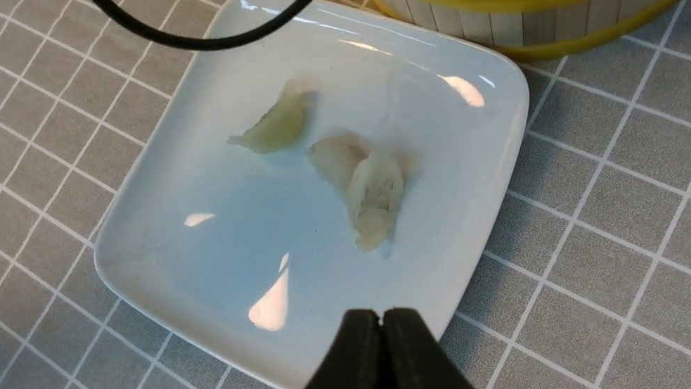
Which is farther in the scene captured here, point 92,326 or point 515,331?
point 92,326

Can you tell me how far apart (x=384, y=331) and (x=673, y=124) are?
322mm

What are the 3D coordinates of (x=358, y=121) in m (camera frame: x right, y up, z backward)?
(0.009, 0.048, -0.415)

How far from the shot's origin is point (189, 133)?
1.468 feet

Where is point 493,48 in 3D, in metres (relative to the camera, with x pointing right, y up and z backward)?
(0.091, 0.090, -0.391)

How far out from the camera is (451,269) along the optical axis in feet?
1.191

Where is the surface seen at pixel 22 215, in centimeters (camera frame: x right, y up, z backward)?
(-23.7, -1.5, -47.6)

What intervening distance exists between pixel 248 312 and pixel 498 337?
0.499 feet

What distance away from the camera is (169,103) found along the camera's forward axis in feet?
1.458

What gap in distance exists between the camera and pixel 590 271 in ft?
1.152

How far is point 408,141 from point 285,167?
8.3 cm

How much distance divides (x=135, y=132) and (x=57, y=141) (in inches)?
2.63

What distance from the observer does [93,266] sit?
17.54 inches

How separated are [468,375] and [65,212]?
30.5cm

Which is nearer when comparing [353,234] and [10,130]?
[353,234]

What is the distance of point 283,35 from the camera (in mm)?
447

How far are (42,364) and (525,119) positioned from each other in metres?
0.351

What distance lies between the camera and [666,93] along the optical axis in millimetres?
369

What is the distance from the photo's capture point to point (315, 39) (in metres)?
0.439

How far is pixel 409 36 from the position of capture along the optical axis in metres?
0.409

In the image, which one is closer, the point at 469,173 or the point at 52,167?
the point at 469,173
